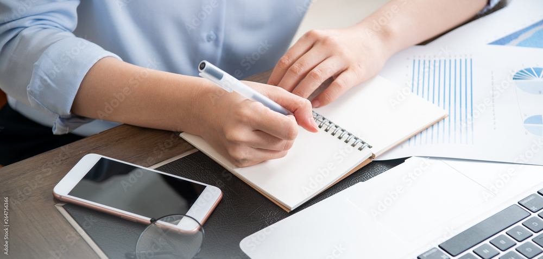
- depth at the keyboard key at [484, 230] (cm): 45
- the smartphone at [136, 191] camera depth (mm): 490
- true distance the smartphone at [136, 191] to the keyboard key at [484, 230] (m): 0.31
